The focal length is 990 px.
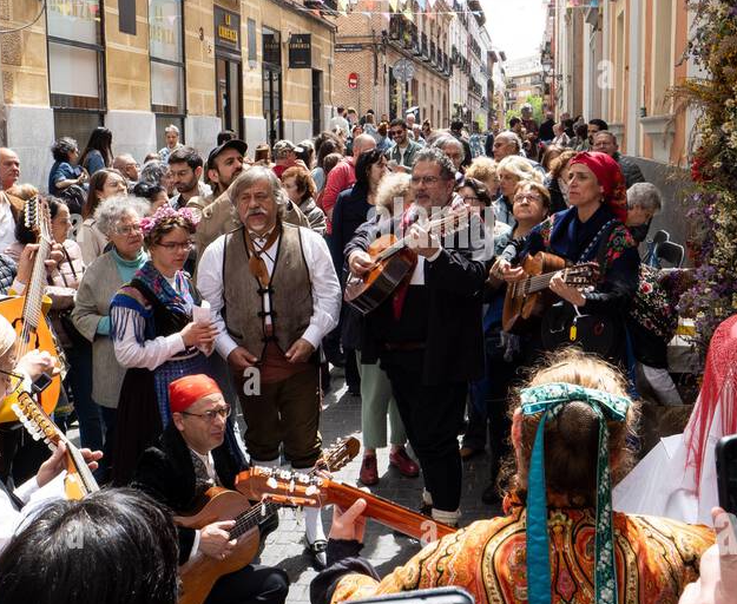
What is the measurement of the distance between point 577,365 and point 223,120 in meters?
18.9

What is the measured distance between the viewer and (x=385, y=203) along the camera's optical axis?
564 cm

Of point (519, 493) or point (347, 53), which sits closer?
point (519, 493)

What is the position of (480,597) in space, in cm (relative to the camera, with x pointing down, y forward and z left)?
(57, 192, -22)

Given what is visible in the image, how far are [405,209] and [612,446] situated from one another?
348 centimetres

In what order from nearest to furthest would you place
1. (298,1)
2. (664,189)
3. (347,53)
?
(664,189), (298,1), (347,53)

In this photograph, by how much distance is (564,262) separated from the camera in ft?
16.3

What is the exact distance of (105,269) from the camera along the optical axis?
5017 mm

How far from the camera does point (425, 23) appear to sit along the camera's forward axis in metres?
57.8

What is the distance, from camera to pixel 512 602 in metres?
1.89

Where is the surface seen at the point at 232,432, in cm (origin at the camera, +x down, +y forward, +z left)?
(54, 413, 56)

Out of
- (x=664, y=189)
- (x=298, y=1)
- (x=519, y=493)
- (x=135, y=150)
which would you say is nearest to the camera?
(x=519, y=493)

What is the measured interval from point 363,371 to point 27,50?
27.7ft

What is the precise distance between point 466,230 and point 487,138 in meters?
22.9

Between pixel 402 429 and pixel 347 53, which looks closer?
pixel 402 429

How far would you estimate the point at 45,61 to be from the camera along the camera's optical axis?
12.6m

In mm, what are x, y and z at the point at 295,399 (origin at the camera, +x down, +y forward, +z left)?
(490, 5019, 364)

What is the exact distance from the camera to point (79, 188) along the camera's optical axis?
28.2 feet

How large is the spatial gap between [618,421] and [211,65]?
18320 mm

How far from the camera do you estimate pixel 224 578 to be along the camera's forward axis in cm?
397

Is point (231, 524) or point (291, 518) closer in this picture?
point (231, 524)

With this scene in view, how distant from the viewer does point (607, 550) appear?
6.05 ft

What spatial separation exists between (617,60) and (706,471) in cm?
1254
